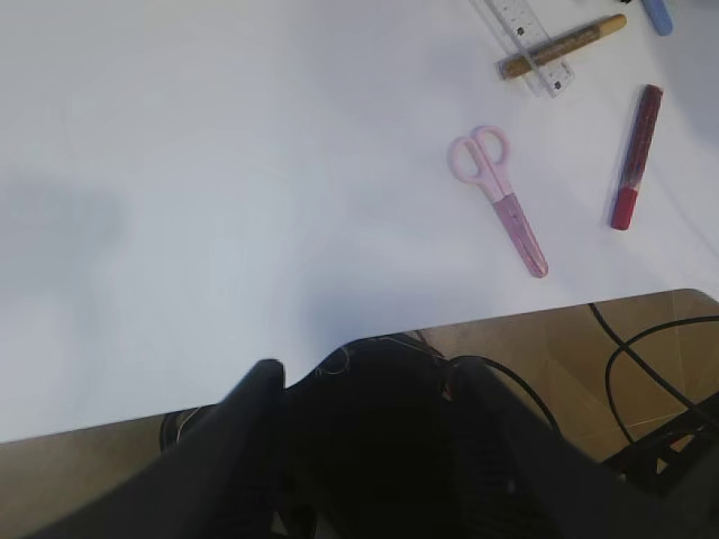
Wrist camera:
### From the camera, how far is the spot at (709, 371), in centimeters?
about 154.4 centimeters

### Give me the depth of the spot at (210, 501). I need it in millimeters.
about 69 millimeters

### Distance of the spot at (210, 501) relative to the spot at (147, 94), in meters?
about 0.317 meters

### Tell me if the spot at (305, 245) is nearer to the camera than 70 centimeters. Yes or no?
yes

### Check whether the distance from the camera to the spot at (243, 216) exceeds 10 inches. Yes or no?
yes

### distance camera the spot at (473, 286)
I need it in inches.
about 16.1 inches

